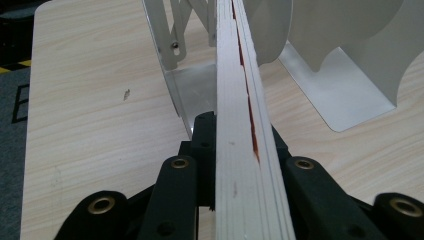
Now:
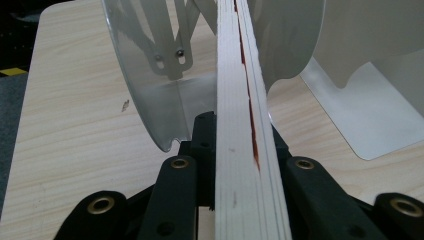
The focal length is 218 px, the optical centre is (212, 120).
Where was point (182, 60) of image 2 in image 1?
[177, 52]
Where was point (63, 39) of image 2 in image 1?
[60, 35]
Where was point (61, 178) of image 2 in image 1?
[74, 160]
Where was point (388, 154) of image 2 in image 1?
[355, 126]
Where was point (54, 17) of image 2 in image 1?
[49, 14]
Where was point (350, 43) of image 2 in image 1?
[321, 32]
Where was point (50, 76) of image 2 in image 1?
[52, 70]
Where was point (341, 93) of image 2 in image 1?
[317, 77]
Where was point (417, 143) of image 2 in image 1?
[378, 116]
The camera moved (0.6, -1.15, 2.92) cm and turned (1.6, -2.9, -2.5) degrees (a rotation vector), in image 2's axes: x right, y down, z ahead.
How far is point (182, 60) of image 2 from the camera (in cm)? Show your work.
Same point in image 1: (177, 52)
Lens distortion: small
With the camera's turn undone = (177, 52) rotated by (-1.6, 2.9, 2.5) degrees = (191, 58)
Parallax in x = 191 - 182 = 9 px, too small to triangulate
Depth: about 22.7 cm
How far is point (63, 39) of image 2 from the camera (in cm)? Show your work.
Same point in image 1: (60, 35)
Lens distortion: small
With the camera's turn undone = (60, 35) rotated by (-1.6, 2.9, 2.5) degrees = (81, 39)
Parallax in x = 81 - 63 = 18 px
Pixels from centre = 81 - 212 = -131 px
Depth = (focal length * move right - pixels from centre * move ahead) / parallax = (218 * 0.6 - (-131) * 2.92) / 18 = (130.8 - (-382.52)) / 18 = 513.32 / 18 = 28.5 cm
